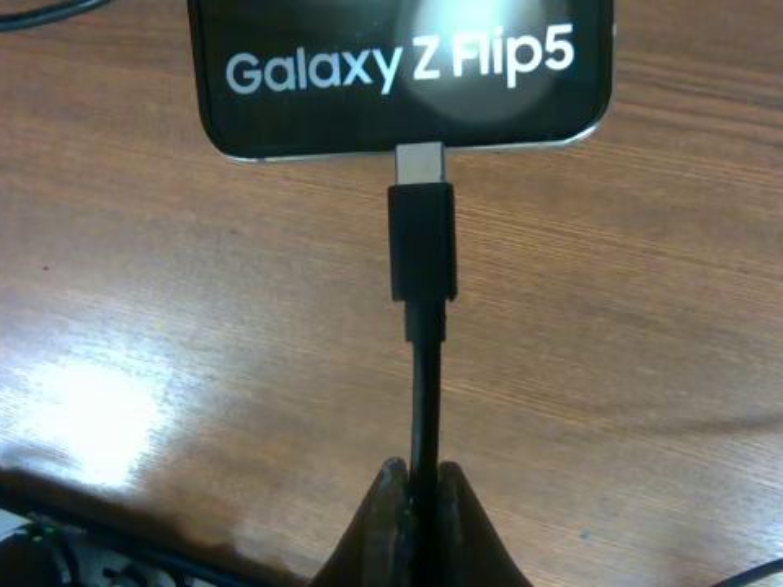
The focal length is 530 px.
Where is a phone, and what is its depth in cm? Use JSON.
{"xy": [333, 75], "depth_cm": 8.6}
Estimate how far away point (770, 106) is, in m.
0.28
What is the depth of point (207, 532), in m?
0.35
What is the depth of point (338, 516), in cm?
33.1
